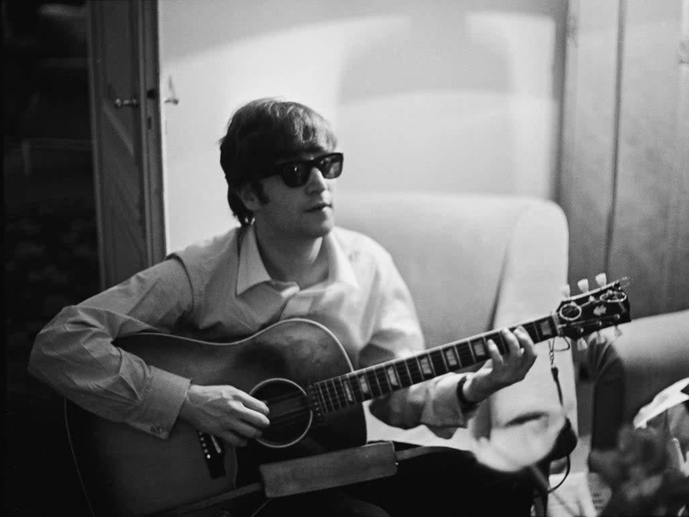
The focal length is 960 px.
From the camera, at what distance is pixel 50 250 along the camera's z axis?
4.56 m

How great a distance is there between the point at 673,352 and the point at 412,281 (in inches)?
24.1

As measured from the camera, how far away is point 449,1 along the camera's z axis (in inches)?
104

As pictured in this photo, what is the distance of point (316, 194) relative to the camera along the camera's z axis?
77.2 inches

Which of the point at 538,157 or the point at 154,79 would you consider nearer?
the point at 154,79

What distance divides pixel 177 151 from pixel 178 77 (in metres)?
0.19

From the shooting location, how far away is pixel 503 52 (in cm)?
268

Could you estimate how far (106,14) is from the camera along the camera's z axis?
10.1ft

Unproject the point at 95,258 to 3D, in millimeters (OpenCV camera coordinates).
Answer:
(-1153, 2, 4457)

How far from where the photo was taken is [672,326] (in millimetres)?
2115

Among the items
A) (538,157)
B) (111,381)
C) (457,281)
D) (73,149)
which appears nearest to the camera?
(111,381)

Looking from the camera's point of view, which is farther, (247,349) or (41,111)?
(41,111)

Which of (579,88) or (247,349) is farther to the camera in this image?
(579,88)

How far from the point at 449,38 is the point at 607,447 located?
1209mm

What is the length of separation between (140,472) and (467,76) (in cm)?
142

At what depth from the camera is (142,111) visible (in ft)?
7.77

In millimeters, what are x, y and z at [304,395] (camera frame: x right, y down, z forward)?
(-79, 271, 1906)

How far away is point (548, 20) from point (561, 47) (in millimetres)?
86

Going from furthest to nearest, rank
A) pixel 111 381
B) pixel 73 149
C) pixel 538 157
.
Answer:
pixel 73 149, pixel 538 157, pixel 111 381

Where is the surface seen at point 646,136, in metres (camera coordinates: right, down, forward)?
(0.79, -0.32, 2.52)

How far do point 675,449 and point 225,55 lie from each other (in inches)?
60.5

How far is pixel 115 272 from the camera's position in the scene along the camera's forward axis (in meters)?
3.28

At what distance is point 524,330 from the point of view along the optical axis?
1788 millimetres
